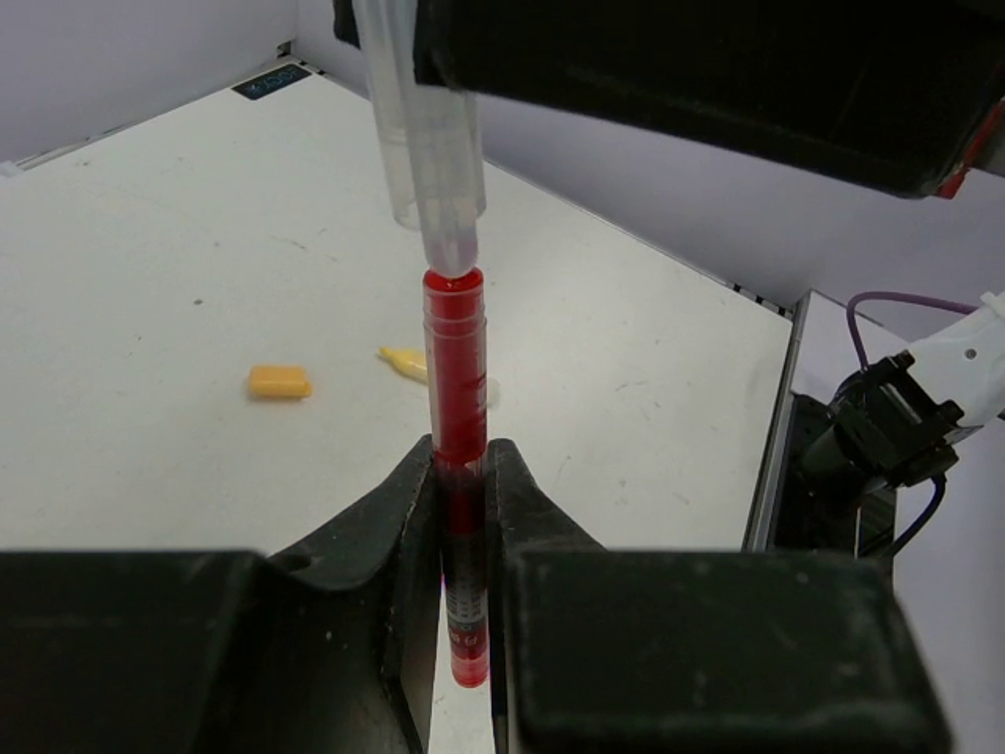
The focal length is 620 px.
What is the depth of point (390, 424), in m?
0.477
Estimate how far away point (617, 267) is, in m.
0.677
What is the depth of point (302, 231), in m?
0.586
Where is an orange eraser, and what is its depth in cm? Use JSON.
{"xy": [270, 380], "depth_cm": 45.3}
